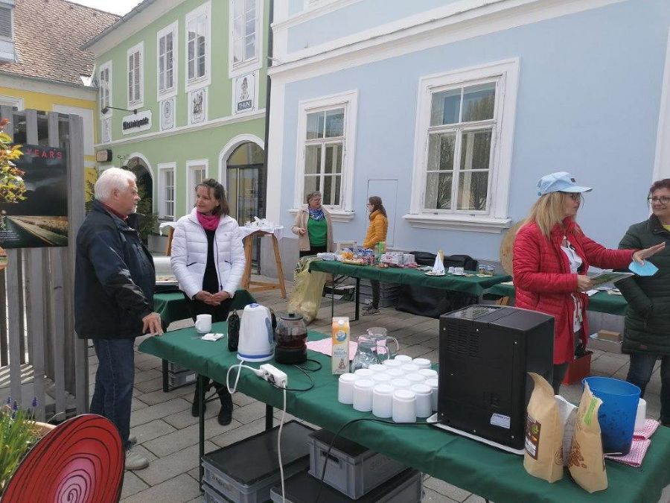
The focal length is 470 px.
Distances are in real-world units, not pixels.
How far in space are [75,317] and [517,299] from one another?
2268 mm

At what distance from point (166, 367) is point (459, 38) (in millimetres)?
5174

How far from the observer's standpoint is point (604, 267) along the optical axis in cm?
269

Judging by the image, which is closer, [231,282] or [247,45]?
[231,282]

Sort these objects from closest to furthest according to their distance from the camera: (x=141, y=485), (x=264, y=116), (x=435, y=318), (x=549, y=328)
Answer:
1. (x=549, y=328)
2. (x=141, y=485)
3. (x=435, y=318)
4. (x=264, y=116)

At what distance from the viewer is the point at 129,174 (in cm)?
236

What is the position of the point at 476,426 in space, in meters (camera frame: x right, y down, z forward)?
(0.43, 0.53, 1.42)

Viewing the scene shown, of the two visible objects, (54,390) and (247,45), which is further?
(247,45)

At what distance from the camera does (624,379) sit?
3947 millimetres

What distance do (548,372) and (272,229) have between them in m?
5.76

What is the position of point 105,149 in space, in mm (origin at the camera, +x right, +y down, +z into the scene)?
(-7320, -3251, 14953)

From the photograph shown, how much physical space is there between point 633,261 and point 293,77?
6900 mm

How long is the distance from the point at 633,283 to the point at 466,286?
1.57 meters

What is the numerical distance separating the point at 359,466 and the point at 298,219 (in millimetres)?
5019

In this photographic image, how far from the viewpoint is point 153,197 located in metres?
12.9

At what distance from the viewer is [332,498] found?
182 cm

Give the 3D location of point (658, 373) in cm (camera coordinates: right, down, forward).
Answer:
(291, 110, 423)

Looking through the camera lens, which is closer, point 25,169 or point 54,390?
point 25,169

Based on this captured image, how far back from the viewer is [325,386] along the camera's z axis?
1.81 m

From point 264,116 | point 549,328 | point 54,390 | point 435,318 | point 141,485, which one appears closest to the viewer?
point 549,328

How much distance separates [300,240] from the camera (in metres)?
6.56

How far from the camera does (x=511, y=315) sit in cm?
145

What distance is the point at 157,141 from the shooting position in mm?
12406
